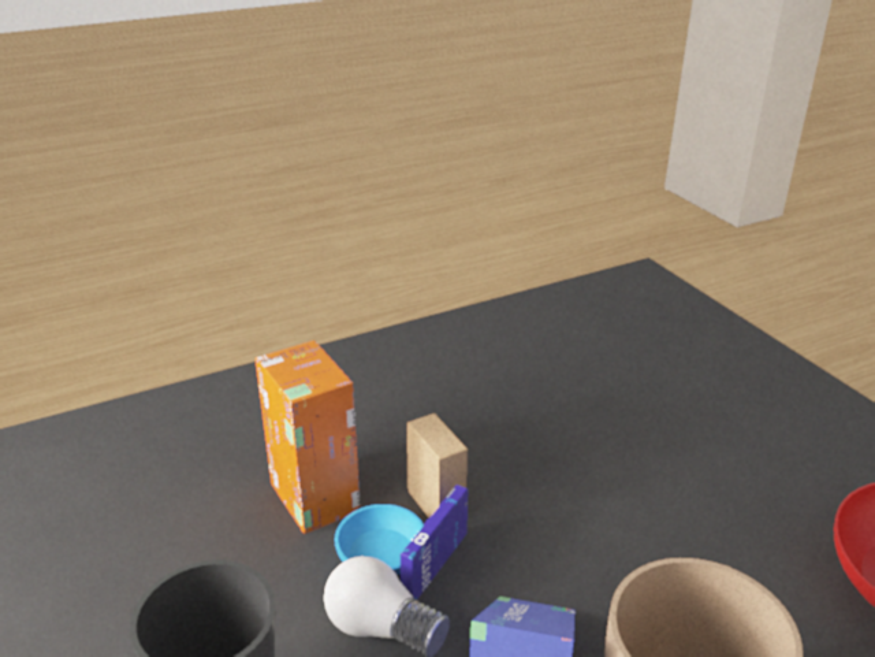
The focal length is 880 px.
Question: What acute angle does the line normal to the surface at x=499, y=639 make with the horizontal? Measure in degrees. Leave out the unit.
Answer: 0

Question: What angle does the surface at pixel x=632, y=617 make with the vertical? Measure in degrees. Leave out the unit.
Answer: 2

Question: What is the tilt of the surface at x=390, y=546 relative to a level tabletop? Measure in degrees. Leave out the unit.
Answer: 0

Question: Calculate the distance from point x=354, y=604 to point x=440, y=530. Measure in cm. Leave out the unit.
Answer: 8.0

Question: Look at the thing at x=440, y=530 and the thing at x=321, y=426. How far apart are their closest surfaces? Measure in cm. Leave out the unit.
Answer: 6.8

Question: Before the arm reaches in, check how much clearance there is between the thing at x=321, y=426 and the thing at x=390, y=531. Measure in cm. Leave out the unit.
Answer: 1.3

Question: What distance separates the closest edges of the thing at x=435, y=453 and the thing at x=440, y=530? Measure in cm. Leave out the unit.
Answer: 0.5

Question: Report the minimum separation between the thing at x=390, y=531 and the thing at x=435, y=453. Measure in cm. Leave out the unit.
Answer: 1.5

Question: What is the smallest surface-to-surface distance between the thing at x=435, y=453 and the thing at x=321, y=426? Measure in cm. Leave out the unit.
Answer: 4.0

